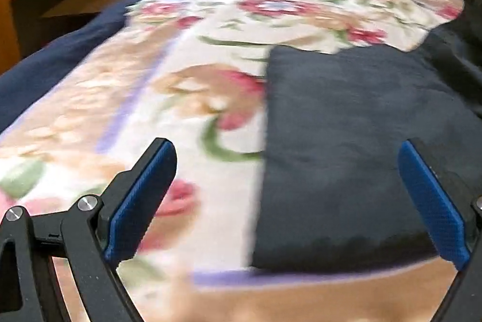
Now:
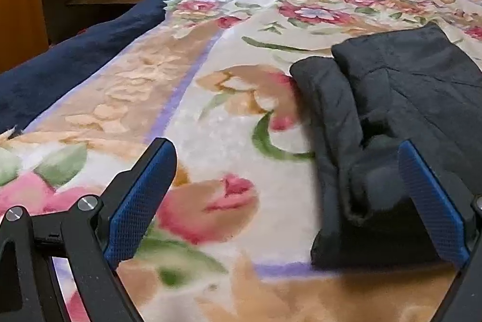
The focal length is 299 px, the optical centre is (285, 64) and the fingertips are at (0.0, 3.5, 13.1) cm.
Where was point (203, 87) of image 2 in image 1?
[156, 91]
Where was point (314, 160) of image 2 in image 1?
[264, 159]
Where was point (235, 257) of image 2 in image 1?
[175, 264]
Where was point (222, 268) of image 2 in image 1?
[162, 276]
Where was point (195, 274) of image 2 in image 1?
[136, 281]
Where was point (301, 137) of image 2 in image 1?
[251, 136]
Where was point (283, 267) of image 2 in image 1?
[220, 274]
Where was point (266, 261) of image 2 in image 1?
[203, 269]
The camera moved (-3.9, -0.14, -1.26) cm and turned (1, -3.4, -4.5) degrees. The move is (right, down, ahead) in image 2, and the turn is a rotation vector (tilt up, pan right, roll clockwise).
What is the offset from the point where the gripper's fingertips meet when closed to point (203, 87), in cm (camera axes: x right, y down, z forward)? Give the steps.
In image 1: (156, 91)
Lens distortion: too large to triangulate
Estimated depth ≈ 37.6 cm
Right of the camera ≈ -10.6 cm
Down from the camera ≈ 3.0 cm
From the fingertips = (right, down, depth) - fingertips = (-10.6, 3.0, 37.6) - (0.0, 3.5, 13.1) = (-10.6, -0.5, 24.5) cm
Between the fingers? no
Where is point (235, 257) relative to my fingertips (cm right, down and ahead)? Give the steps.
In image 1: (175, 264)
Lens distortion: too large to triangulate
Estimated depth ≈ 16.3 cm
Right of the camera ≈ -3.2 cm
Down from the camera ≈ 12.6 cm
From the fingertips = (right, down, depth) - fingertips = (-3.2, 12.6, 16.3) - (0.0, 3.5, 13.1) = (-3.2, 9.1, 3.2) cm
Between the fingers? no
